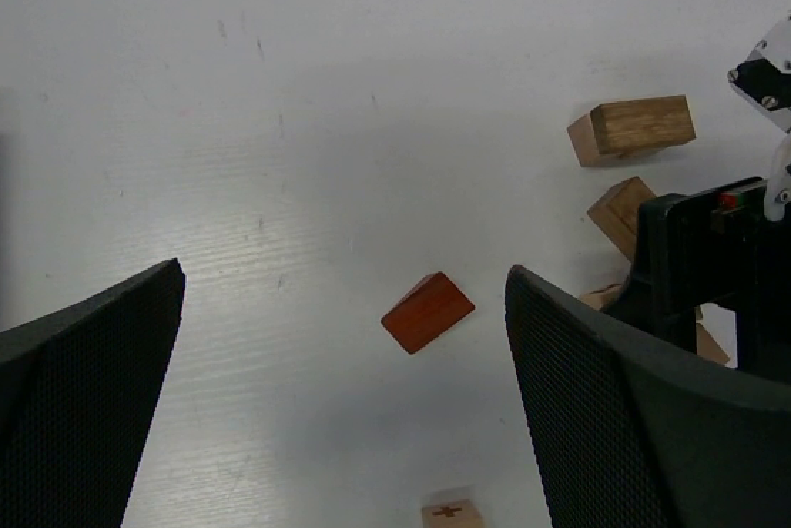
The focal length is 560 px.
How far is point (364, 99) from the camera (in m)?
0.38
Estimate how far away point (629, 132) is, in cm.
34.4
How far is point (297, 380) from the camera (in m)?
0.34
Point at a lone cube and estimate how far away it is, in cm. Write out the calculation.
Pixel: (453, 523)
Edges: (422, 521), (482, 521)
Size in pixels = 482 - 422 = 60 px
Real size: about 3.4 cm
Distance from the camera = focal length * real size / size in pixels = 560 * 3.4 / 60 = 31.7 cm
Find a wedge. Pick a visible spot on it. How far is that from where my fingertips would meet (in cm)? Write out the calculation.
Where the fingertips would meet: pixel (340, 271), depth: about 14.9 cm
Wedge: pixel (428, 311), depth: about 33.5 cm
Ahead = object depth - fingertip depth = 33.5 - 14.9 = 18.6 cm
Right of the fingertips: about 4.5 cm
Down from the fingertips: about 4.6 cm
Total distance = sqrt(ahead^2 + right^2 + down^2) = sqrt(18.6^2 + 4.5^2 + 4.6^2) = 19.7 cm
